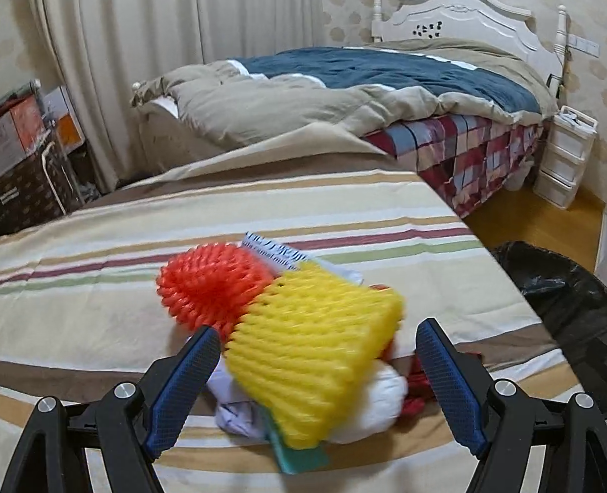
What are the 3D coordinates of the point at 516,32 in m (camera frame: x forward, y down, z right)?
(1.232, -1.379, 1.339)

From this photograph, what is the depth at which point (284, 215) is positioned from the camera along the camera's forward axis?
0.304 metres

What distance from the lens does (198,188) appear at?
0.355m

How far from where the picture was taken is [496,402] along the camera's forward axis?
6.2cm

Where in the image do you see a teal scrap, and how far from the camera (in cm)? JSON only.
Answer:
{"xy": [303, 459], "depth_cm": 11.4}

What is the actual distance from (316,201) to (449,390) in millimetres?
260

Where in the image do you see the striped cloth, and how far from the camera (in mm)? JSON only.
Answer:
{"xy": [63, 311], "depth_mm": 217}

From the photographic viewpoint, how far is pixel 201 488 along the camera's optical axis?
4.75 inches

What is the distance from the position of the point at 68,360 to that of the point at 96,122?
5.885 ft

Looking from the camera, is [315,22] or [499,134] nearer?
[499,134]

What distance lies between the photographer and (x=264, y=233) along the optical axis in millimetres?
284

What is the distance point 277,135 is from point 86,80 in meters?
1.626

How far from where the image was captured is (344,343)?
112 millimetres

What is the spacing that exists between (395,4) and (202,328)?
2744 millimetres

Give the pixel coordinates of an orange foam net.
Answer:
[208,286]

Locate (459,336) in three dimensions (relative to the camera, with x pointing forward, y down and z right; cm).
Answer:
(18.4, 6.2, 10.6)

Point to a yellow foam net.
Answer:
[313,356]

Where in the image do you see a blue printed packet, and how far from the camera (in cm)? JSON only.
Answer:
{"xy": [273, 254], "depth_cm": 22.1}

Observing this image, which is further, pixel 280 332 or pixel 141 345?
pixel 141 345

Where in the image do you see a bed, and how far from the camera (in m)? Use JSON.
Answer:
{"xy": [388, 92], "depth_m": 0.503}

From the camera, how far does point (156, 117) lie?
1.150 meters

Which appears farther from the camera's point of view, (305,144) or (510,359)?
(305,144)

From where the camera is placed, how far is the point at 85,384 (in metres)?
0.165
